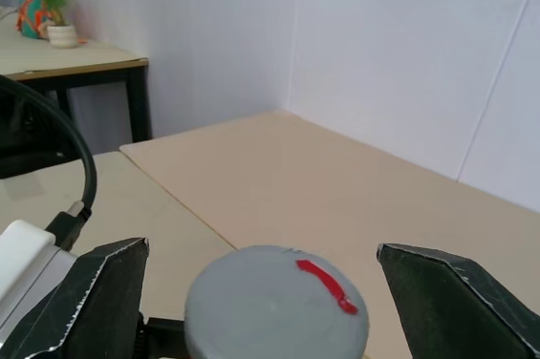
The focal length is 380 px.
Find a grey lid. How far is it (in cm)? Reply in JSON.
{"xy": [271, 340], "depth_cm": 7.5}
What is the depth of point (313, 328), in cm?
8.0
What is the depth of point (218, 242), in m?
0.453
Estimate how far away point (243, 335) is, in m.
0.076
